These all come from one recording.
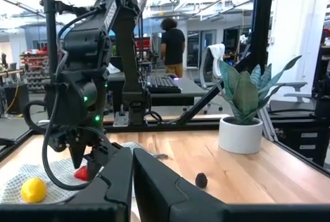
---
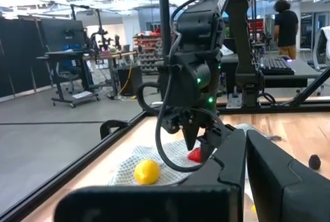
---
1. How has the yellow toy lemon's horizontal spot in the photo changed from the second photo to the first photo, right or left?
left
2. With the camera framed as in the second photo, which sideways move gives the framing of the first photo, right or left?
right
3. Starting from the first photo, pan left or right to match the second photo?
left
